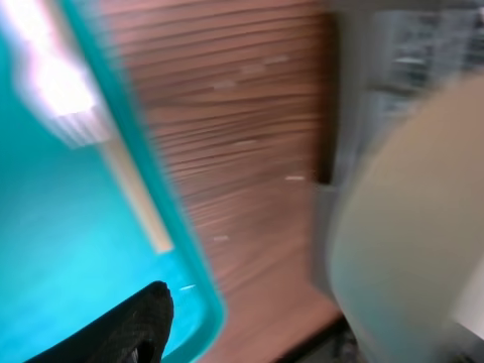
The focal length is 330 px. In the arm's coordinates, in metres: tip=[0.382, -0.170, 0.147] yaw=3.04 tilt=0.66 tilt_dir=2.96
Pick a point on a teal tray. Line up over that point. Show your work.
Teal tray: at (57, 257)
Going straight down, the gripper lands at: (131, 147)
Error right in the image ≈ -0.054 m
Error up in the image ≈ -0.063 m
Image right, in the arm's axes = (cos(yaw), sin(yaw)) = (cos(3.04), sin(3.04)) = (-0.995, 0.101)
Image up, in the arm's axes = (-sin(yaw), cos(yaw)) = (-0.101, -0.995)
Move = error right × image right + error up × image up = -0.054 × (-0.995, 0.101) + (-0.063) × (-0.101, -0.995) = (0.060, 0.057) m
Goal = tip + move = (0.382, -0.170) + (0.060, 0.057) = (0.442, -0.113) m
Length of the move = √(0.060² + 0.057²) = 0.083 m
Lined up to begin with (within 0.02 m)? 0.083 ≥ 0.02, so no
